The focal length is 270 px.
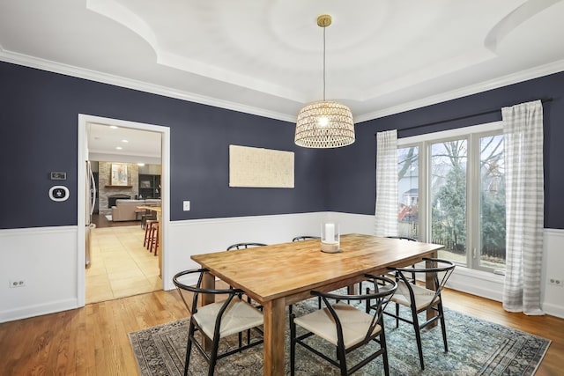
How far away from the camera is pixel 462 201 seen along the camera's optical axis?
359 centimetres

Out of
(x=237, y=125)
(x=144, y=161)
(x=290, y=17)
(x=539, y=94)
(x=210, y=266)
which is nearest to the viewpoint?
(x=210, y=266)

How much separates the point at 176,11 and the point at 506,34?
2829 mm

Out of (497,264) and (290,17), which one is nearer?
(290,17)

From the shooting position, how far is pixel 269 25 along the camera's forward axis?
242 cm

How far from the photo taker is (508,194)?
303 centimetres

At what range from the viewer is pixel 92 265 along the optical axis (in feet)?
14.7

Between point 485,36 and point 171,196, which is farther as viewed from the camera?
point 171,196

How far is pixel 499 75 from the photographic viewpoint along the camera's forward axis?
3072 millimetres

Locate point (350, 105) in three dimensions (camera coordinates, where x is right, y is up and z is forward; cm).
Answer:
(106, 129, 421)

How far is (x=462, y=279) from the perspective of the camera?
11.4 ft

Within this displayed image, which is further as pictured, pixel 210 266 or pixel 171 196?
pixel 171 196

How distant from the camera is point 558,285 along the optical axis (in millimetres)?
2770

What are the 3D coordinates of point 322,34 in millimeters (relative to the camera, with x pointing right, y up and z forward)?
(379, 1451, 2561)

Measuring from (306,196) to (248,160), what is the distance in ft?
4.54

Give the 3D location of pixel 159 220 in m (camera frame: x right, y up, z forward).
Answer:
(-1.84, -0.49, 4.09)

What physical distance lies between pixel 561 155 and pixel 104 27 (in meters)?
4.50

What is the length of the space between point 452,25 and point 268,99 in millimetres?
2314

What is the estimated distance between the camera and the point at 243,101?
4.00 meters

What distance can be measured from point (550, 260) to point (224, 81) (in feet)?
13.5

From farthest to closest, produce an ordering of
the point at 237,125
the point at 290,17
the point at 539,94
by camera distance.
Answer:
1. the point at 237,125
2. the point at 539,94
3. the point at 290,17

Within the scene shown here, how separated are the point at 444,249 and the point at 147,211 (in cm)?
937

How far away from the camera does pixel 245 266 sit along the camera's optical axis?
1.95 m
